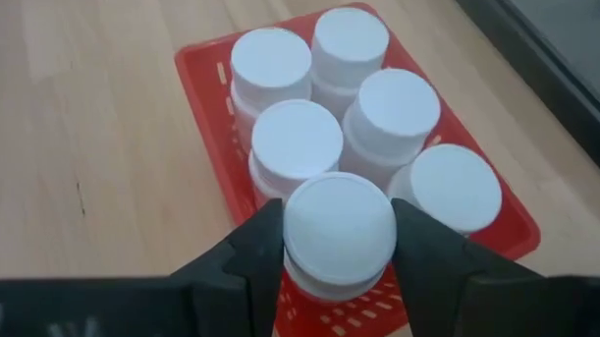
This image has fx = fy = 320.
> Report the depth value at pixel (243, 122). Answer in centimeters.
15 cm.
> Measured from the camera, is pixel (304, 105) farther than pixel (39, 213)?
No.
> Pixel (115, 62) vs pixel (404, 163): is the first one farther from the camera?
Yes.
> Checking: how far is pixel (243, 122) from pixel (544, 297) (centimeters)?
13 cm.
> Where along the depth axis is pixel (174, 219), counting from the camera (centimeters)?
18 cm.
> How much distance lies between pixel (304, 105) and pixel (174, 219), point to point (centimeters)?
10 cm.
